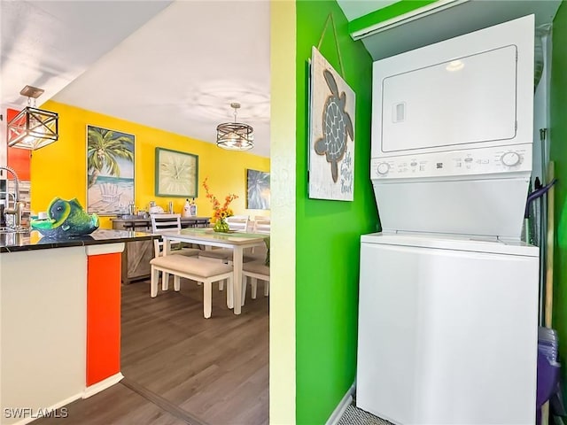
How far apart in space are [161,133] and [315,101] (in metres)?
4.26

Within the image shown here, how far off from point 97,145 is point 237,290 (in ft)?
9.63

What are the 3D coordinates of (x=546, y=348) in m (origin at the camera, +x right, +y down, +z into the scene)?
(1.18, 0.61, 1.25)

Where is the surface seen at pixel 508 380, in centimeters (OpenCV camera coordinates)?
(91, 68, 112)

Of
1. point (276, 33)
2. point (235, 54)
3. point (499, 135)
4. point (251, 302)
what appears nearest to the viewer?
point (276, 33)

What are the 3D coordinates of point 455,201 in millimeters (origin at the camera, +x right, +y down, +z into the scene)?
(904, -58, 1451)

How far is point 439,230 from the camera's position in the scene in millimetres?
1543

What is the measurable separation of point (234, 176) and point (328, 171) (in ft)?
17.0

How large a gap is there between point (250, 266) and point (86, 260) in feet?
5.33

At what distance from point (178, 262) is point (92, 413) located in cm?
155

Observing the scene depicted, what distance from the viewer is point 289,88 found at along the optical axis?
1.04 metres

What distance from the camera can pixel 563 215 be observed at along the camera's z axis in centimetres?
127

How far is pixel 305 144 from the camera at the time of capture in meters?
1.10

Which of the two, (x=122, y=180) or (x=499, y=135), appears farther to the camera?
(x=122, y=180)

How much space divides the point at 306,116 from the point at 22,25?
218 cm

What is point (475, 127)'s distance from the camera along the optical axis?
50.8 inches

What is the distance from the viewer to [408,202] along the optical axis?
1.57 meters

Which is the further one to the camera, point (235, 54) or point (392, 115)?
point (235, 54)

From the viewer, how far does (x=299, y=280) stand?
106 centimetres

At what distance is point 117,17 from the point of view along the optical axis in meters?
1.77

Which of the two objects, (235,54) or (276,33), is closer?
(276,33)

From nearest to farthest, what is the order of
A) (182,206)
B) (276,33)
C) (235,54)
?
1. (276,33)
2. (235,54)
3. (182,206)

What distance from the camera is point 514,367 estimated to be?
111 cm
